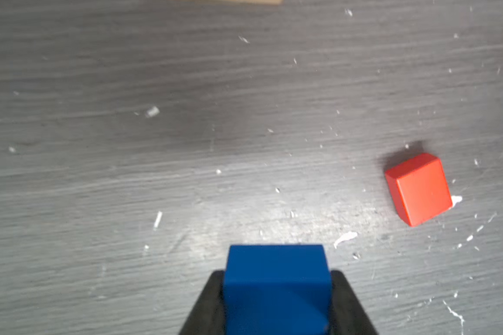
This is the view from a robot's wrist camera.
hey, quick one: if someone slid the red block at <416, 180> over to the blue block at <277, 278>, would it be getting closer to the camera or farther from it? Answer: closer
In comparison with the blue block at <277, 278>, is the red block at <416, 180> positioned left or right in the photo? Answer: right
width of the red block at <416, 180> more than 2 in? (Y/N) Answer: N.
